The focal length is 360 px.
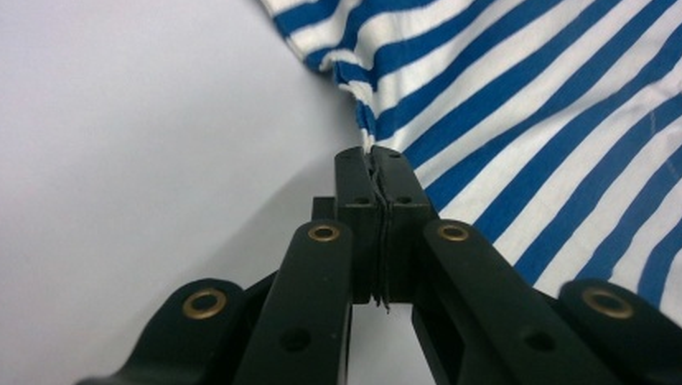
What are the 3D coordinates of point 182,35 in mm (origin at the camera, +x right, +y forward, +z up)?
(-60, 134, 60)

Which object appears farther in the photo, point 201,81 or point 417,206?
point 201,81

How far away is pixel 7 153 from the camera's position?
0.113 meters

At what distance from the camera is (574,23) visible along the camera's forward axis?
0.590ft

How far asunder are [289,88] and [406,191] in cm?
8.0

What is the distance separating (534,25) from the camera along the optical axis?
17.2cm

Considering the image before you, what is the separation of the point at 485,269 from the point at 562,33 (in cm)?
16.8

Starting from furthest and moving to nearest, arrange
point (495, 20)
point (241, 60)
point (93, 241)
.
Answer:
point (495, 20), point (241, 60), point (93, 241)

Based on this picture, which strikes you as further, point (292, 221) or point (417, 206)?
point (292, 221)

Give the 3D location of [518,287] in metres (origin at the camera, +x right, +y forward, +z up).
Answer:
(0.030, 0.061, -0.016)

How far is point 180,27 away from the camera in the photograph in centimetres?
13.5

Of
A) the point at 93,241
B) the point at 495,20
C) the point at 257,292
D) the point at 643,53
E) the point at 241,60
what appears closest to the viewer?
the point at 257,292

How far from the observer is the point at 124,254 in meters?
0.120

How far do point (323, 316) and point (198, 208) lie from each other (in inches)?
3.51

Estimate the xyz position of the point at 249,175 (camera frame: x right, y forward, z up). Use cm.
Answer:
(-3.5, 13.6, 0.7)

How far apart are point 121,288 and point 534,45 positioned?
8.00 inches

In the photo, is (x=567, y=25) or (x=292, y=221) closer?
(x=292, y=221)

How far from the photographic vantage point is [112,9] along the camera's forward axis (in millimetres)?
129

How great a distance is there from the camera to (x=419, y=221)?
84mm

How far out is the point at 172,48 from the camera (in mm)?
133

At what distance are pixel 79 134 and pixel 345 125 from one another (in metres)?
0.096

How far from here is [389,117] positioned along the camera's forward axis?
13.3cm

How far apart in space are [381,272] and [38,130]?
11.9cm
